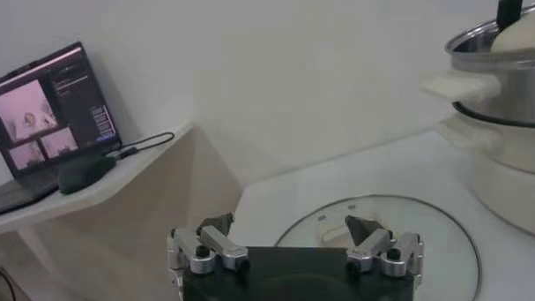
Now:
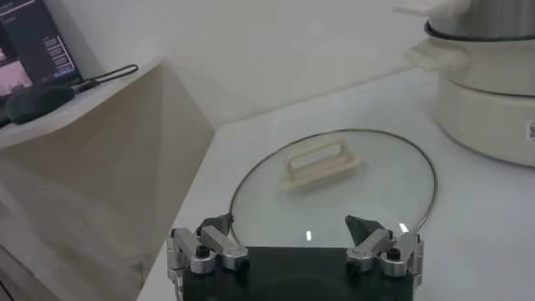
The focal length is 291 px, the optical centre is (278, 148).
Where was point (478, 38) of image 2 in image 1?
[511, 121]
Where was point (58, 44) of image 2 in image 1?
[103, 112]
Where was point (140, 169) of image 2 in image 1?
[168, 226]
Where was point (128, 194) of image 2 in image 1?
[155, 250]
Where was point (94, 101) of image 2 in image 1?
[134, 171]
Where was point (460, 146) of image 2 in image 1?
[501, 220]
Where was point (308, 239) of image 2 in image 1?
out of view
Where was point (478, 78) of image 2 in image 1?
[514, 157]
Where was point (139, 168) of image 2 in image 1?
[168, 224]
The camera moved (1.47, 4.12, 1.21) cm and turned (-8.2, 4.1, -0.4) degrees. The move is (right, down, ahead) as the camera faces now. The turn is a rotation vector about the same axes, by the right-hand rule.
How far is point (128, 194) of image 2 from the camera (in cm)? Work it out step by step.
In image 1: (155, 250)
Lens distortion: small
Corrected for the turn = (155, 250) rotated by (8.2, -4.1, 0.4) degrees = (134, 207)
Parallax in y = 207 - 194 = 13 px
Pixels from centre = 207 - 148 = 59 px
Depth = (focal length * move down - pixels from centre * move ahead) / parallax = (291 * 4.12 - 59 * 1.21) / 13 = (1198.92 - 71.39) / 13 = 1127.53 / 13 = 86.7 cm
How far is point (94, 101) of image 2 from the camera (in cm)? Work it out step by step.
In image 1: (134, 171)
Lens distortion: small
Corrected for the turn = (134, 171) rotated by (8.2, -4.1, 0.4) degrees = (107, 128)
Parallax in y = 128 - 101 = 27 px
Pixels from centre = 128 - 148 = -20 px
Depth = (focal length * move down - pixels from centre * move ahead) / parallax = (291 * 4.12 - (-20) * 1.21) / 27 = (1198.92 - (-24.2)) / 27 = 1223.12 / 27 = 45.3 cm
